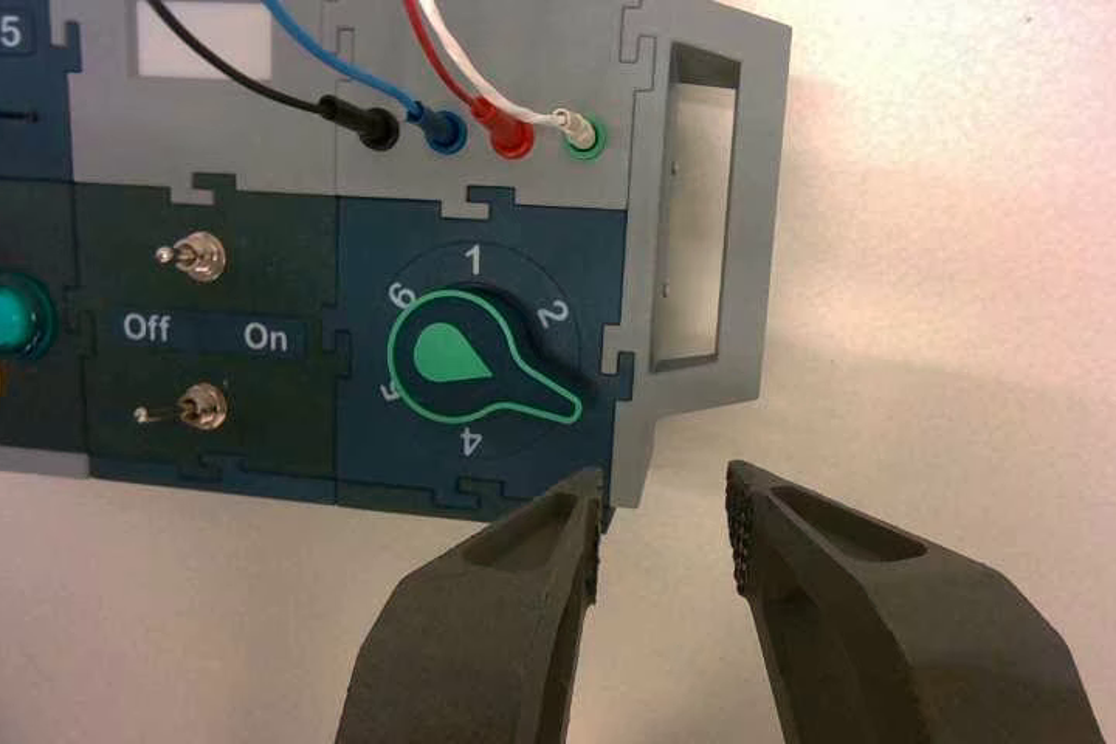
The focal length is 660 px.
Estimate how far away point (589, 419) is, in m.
0.219
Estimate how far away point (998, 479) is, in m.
0.289
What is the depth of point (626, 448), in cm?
21.9
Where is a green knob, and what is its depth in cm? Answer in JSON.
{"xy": [14, 309], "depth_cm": 22.9}
